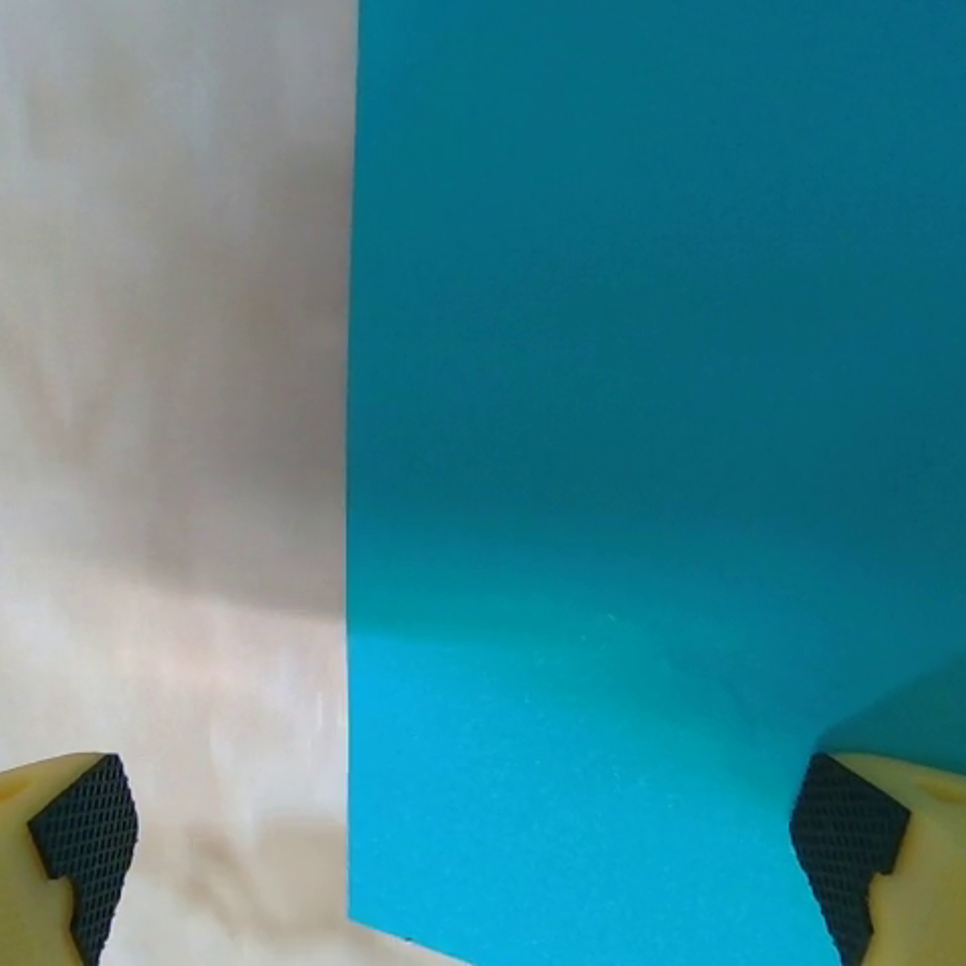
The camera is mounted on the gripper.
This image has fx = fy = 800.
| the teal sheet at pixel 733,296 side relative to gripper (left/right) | Right |
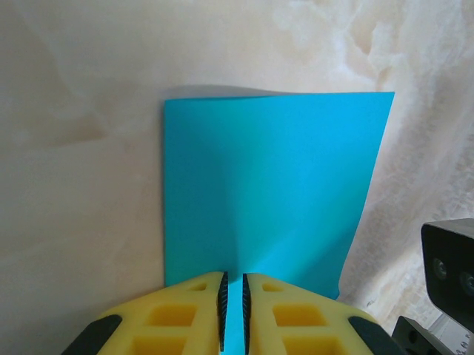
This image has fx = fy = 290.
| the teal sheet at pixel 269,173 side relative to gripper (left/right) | Right |
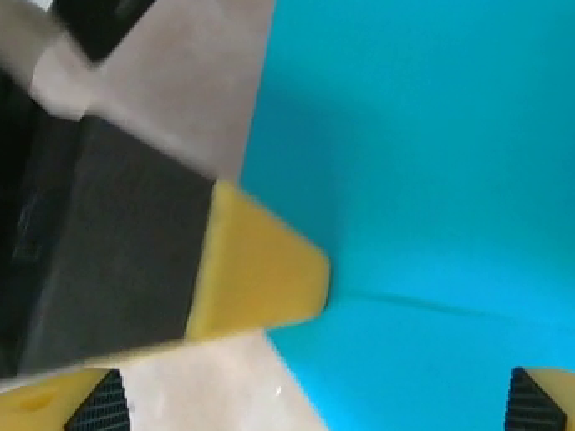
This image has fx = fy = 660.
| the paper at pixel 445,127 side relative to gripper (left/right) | Right |
